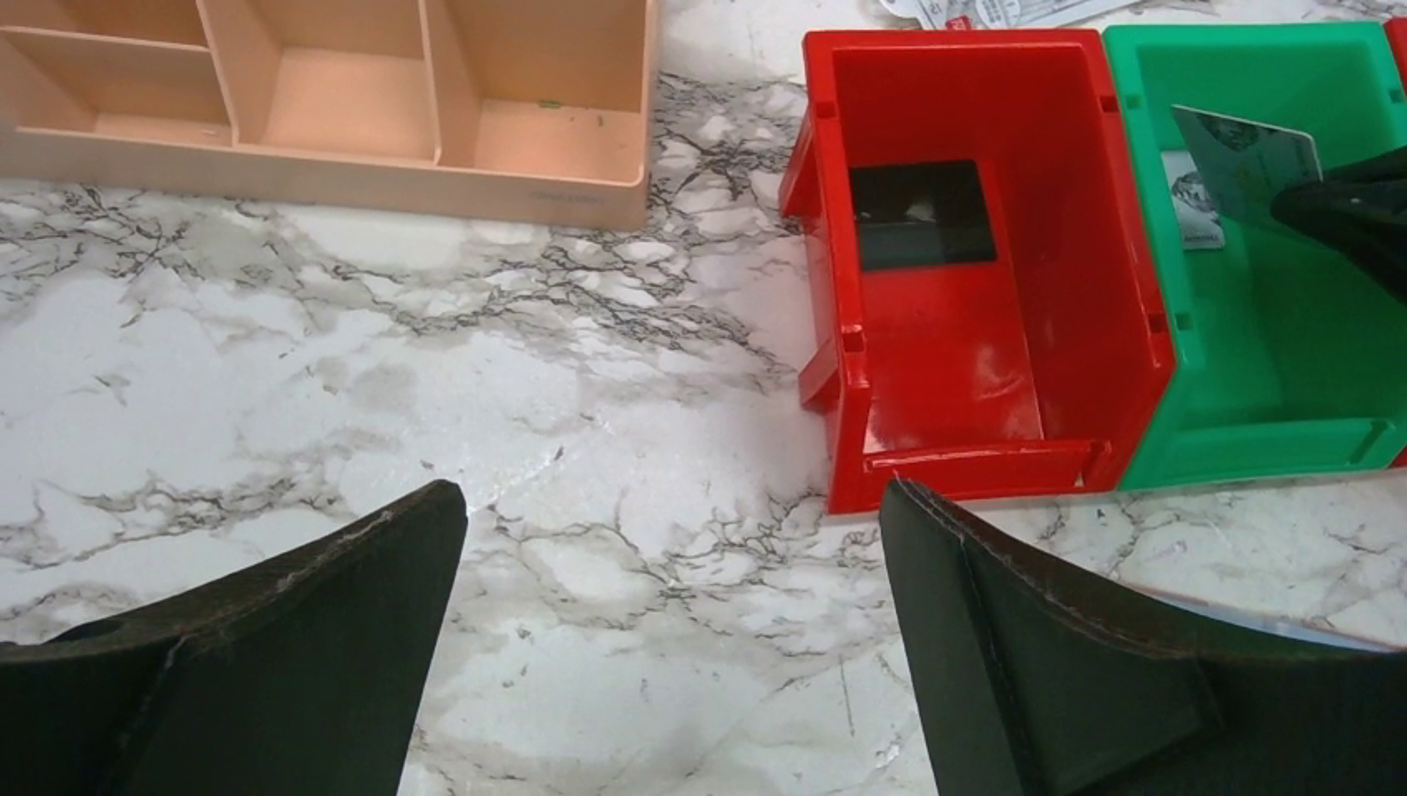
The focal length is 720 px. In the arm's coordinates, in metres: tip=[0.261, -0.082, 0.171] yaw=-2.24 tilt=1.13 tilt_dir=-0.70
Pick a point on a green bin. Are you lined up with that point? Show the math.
Green bin: at (1286, 390)
Going straight down, the gripper lands at: (665, 546)
Gap right in the image ~ 0.286 m
Gap up in the image ~ 0.068 m
Image right, in the arm's axes = (cos(yaw), sin(yaw)) = (cos(-2.24), sin(-2.24)) = (-0.620, -0.784)
Image up, in the arm's axes = (-sin(yaw), cos(yaw)) = (0.784, -0.620)
Move = gap right * image right + gap up * image up = 0.286 * (-0.620, -0.784) + 0.068 * (0.784, -0.620) = (-0.124, -0.266) m
Goal = tip + move = (0.261, -0.082) + (-0.124, -0.266) = (0.137, -0.348) m
Distance to move = sqrt((-0.124)**2 + (-0.266)**2) = 0.293 m
Lined up (within 0.02 m)? 0.293 >= 0.02, so no
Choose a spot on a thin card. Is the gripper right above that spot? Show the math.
Thin card: at (1258, 158)
Going straight down, the gripper lands at: (665, 546)
Gap right in the image ~ 0.226 m
Gap up in the image ~ 0.140 m
Image right, in the arm's axes = (cos(yaw), sin(yaw)) = (cos(-2.24), sin(-2.24)) = (-0.620, -0.784)
Image up, in the arm's axes = (-sin(yaw), cos(yaw)) = (0.784, -0.620)
Move = gap right * image right + gap up * image up = 0.226 * (-0.620, -0.784) + 0.140 * (0.784, -0.620) = (-0.030, -0.264) m
Goal = tip + move = (0.261, -0.082) + (-0.030, -0.264) = (0.231, -0.346) m
Distance to move = sqrt((-0.030)**2 + (-0.264)**2) = 0.266 m
Lined up (within 0.02 m)? 0.266 >= 0.02, so no
